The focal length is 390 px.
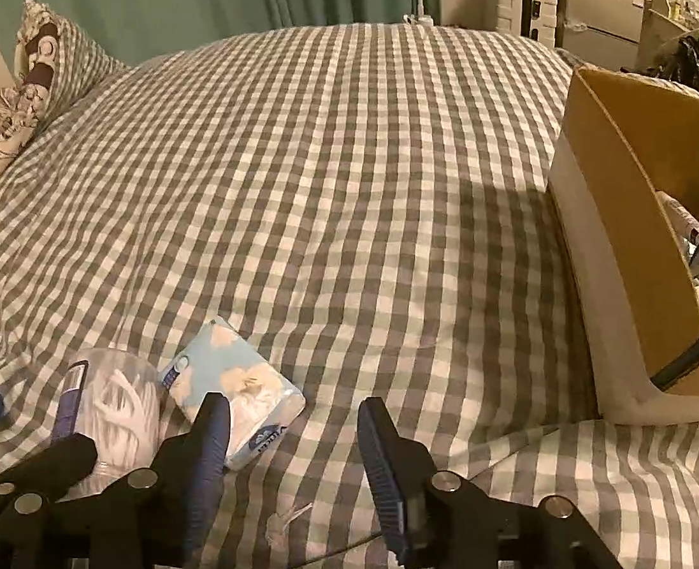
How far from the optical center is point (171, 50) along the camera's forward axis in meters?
1.066

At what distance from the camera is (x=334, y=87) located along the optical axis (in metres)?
0.367

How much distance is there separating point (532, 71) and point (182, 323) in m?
0.447

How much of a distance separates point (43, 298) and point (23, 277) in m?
0.044

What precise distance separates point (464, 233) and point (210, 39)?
1.519 m

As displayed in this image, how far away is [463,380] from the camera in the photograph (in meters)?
0.186

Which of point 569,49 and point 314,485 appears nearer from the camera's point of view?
point 314,485

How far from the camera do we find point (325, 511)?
0.494 ft

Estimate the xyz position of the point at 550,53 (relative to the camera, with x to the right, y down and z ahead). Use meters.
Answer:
(0.289, -0.317, 0.423)

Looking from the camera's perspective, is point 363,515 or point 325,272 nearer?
point 363,515

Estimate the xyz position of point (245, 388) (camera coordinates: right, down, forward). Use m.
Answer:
(-0.050, 0.050, 0.181)

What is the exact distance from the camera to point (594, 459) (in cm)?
13.7

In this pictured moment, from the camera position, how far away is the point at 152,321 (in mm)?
233

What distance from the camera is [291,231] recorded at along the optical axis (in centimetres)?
26.8

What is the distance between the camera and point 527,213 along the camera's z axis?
0.257 meters

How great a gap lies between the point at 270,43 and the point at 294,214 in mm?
351

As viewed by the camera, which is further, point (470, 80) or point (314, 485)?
point (470, 80)

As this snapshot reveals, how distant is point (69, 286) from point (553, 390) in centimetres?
33.4

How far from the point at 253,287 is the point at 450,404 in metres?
0.141

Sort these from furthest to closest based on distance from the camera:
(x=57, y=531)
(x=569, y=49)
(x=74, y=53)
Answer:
(x=569, y=49)
(x=74, y=53)
(x=57, y=531)

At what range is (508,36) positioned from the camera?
44.8 centimetres

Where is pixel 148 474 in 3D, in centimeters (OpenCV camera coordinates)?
(-4.3, 4.1, 7.0)

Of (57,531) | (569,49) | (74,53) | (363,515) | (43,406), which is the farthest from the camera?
(569,49)
